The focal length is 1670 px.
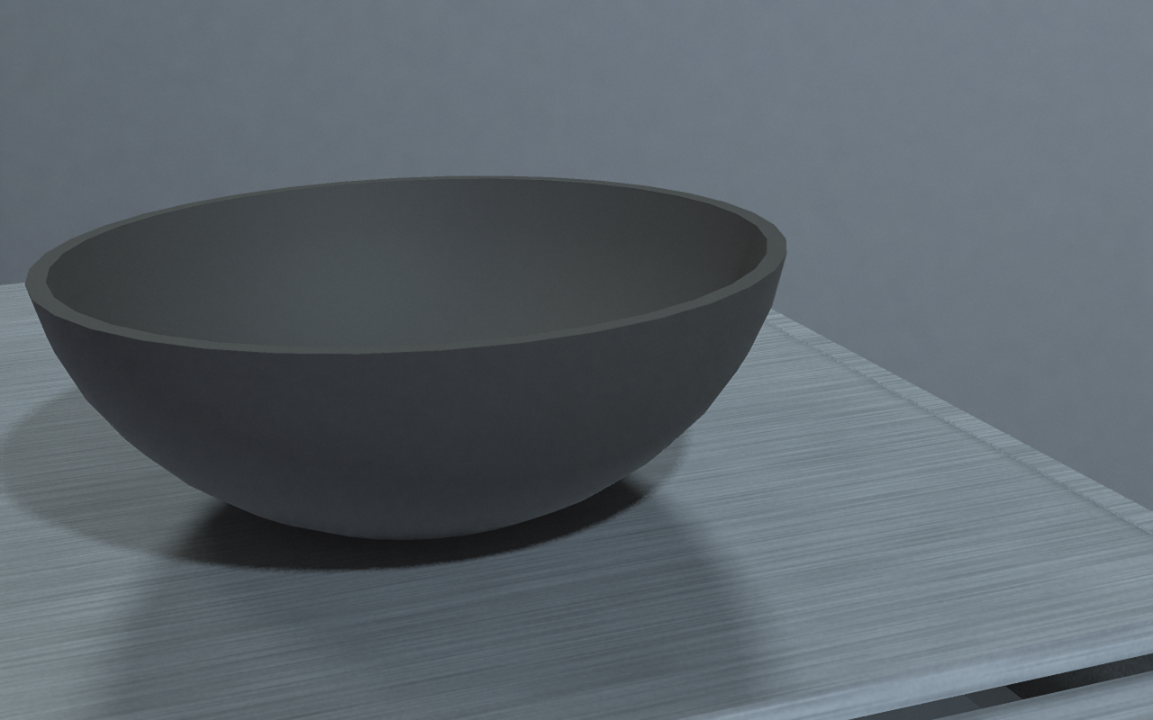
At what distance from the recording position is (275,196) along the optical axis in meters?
0.31

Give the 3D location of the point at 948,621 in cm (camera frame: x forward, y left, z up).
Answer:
(22.1, -4.9, -3.5)

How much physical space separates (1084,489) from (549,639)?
96 millimetres

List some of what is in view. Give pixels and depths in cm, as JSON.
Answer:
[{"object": "bowl", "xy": [405, 286], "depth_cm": 31.7}]

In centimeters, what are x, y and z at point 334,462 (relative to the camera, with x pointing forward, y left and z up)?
(22.0, 3.2, -1.4)

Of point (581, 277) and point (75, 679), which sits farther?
point (581, 277)

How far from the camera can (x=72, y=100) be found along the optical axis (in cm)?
327.0

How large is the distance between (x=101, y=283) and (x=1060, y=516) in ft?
0.52

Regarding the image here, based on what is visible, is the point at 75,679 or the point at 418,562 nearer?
the point at 75,679

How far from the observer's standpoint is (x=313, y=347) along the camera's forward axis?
0.695 feet

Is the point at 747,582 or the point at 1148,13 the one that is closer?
the point at 747,582

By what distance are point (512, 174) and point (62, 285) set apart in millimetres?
2652

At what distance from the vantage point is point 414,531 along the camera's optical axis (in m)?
0.24

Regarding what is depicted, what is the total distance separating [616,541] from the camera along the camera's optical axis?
0.820 ft

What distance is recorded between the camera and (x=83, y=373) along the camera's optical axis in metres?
0.23

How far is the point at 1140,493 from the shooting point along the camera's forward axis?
2577 mm

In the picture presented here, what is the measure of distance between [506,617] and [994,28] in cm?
239.7

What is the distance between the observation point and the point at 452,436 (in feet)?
0.71
